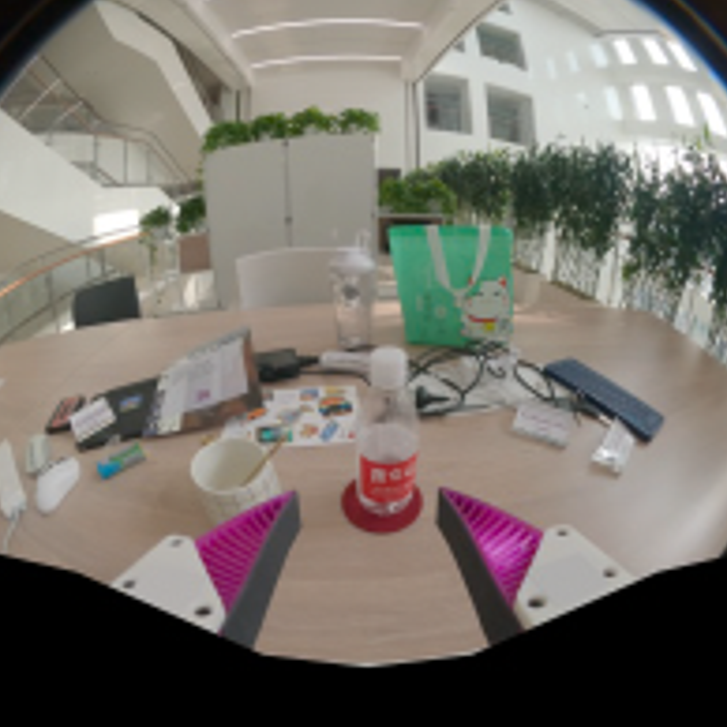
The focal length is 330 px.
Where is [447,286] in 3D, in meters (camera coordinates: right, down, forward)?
(0.165, -0.152, 0.619)

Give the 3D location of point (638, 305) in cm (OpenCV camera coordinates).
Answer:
(235.1, -51.3, 199.9)

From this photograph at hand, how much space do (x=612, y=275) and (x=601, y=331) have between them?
223.7 cm

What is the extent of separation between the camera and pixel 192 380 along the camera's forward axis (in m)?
0.53

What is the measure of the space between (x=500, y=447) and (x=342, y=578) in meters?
0.27

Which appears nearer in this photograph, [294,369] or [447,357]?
[294,369]

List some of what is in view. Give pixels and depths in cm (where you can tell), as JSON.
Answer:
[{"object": "dark red coaster", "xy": [384, 522], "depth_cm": 30.7}, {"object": "green bag", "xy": [447, 275], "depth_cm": 61.1}, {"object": "dark notebook", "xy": [605, 395], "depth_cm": 47.6}, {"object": "small clear bottle", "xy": [387, 462]}, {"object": "wooden table", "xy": [361, 597], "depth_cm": 23.3}]

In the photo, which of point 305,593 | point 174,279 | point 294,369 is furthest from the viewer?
point 174,279

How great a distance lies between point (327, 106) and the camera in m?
4.83

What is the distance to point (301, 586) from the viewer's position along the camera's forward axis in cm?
24.1

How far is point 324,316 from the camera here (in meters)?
0.87

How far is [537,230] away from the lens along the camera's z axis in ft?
9.41

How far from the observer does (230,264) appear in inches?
105.93

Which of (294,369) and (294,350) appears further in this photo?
(294,350)

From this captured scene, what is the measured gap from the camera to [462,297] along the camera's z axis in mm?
621

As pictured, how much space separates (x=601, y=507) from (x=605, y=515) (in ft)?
0.04

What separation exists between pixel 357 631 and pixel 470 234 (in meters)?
0.64

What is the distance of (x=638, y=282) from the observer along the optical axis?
1952mm
